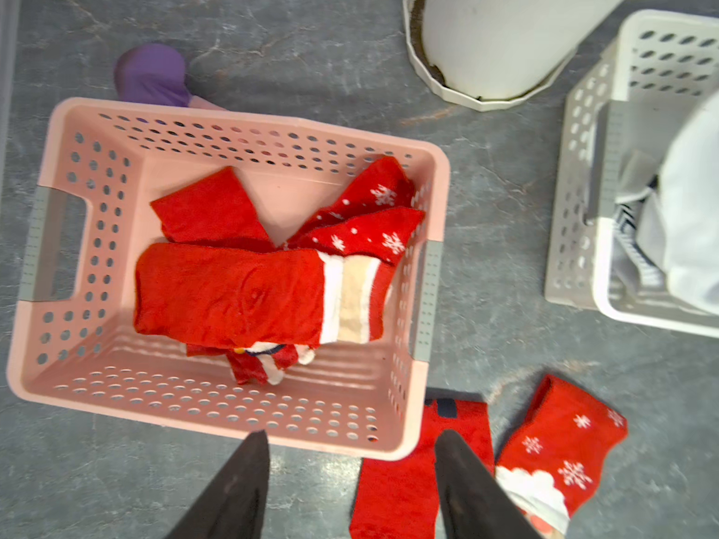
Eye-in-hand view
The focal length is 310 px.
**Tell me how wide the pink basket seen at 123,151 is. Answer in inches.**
11.8 in

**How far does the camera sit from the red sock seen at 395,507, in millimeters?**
290 mm

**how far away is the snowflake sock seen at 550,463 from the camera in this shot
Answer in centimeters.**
28.3 cm

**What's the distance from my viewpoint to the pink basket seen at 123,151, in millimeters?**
288 mm

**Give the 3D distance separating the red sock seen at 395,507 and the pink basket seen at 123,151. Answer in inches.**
15.7 in

